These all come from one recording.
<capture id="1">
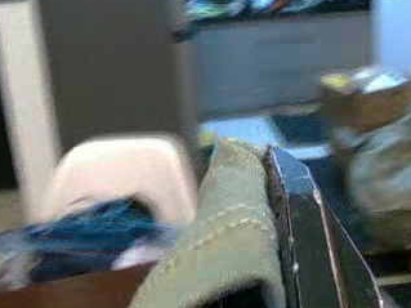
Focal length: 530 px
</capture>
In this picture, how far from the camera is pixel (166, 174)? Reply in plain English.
Looks like 104.9 centimetres.
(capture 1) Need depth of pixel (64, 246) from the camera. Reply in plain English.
Around 90.0 centimetres.
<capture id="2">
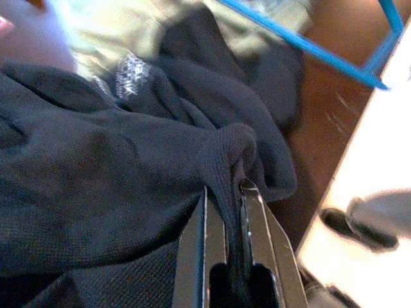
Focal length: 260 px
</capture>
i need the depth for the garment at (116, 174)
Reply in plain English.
Close to 11.5 centimetres.
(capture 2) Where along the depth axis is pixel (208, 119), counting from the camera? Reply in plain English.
Roughly 15.0 centimetres from the viewpoint.
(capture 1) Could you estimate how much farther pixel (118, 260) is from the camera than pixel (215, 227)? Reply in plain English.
80.5 centimetres.
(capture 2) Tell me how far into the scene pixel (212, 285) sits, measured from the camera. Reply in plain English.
Roughly 6.5 centimetres.
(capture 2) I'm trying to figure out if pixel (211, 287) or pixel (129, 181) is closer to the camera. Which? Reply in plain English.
Going with pixel (211, 287).
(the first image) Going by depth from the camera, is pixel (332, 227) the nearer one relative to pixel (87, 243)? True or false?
true
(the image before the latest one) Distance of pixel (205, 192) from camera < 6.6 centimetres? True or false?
false
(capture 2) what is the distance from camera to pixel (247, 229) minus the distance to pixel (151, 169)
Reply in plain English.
Close to -3.9 centimetres.
